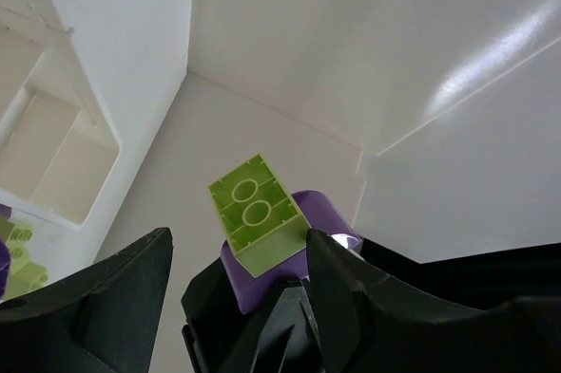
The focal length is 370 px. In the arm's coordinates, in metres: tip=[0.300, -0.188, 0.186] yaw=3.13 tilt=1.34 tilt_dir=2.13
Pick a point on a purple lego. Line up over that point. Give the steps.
Purple lego: pixel (251, 289)
Where the gripper would land: (244, 234)
Error right in the picture ~ -0.024 m
Error up in the picture ~ -0.004 m
Picture right, in the arm's axes = (cos(yaw), sin(yaw)) = (cos(3.13), sin(3.13)) = (-1.000, 0.012)
Picture up, in the arm's axes = (-sin(yaw), cos(yaw)) = (-0.012, -1.000)
Move = error right * picture right + error up * picture up = -0.024 * (-1.000, 0.012) + (-0.004) * (-0.012, -1.000) = (0.024, 0.004) m
Target = tip + move = (0.300, -0.188) + (0.024, 0.004) = (0.324, -0.184) m
Length of the move = sqrt(0.024**2 + 0.004**2) = 0.024 m
Lined up to begin with (within 0.02 m)? 0.024 >= 0.02, so no
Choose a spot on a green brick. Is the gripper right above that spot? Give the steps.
Green brick: pixel (266, 227)
Where the gripper would land: (244, 234)
Error right in the picture ~ 0.006 m
Error up in the picture ~ -0.001 m
Picture right, in the arm's axes = (cos(yaw), sin(yaw)) = (cos(3.13), sin(3.13)) = (-1.000, 0.012)
Picture up, in the arm's axes = (-sin(yaw), cos(yaw)) = (-0.012, -1.000)
Move = error right * picture right + error up * picture up = 0.006 * (-1.000, 0.012) + (-0.001) * (-0.012, -1.000) = (-0.006, 0.001) m
Target = tip + move = (0.300, -0.188) + (-0.006, 0.001) = (0.294, -0.187) m
Length of the move = sqrt((-0.006)**2 + 0.001**2) = 0.006 m
Lined up (within 0.02 m)? 0.006 < 0.02, so yes
